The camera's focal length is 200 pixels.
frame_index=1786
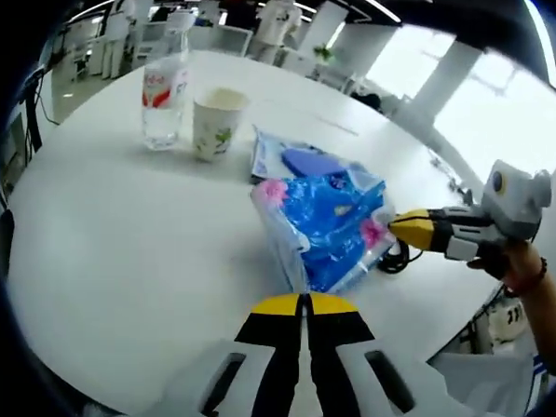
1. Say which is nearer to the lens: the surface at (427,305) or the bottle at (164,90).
the bottle at (164,90)
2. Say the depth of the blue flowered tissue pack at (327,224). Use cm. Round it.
15cm
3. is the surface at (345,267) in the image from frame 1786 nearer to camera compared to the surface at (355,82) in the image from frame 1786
yes
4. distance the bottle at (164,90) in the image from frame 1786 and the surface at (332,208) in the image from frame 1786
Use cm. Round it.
22cm
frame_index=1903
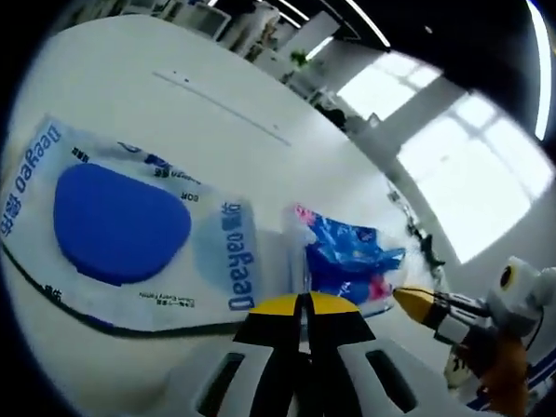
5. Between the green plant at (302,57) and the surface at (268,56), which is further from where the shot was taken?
the green plant at (302,57)
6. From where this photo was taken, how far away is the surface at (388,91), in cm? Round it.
249cm
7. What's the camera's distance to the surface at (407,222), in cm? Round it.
80cm
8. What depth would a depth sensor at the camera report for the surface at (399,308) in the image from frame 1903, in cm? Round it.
27cm
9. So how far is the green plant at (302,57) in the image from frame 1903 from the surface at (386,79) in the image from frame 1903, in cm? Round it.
154cm
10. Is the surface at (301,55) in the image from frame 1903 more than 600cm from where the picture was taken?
no
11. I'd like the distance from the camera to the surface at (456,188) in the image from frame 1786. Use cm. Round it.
79cm
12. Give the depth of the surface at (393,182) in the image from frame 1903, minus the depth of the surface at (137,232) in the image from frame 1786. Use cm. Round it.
199cm
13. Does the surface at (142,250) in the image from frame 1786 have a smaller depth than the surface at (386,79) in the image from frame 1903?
yes
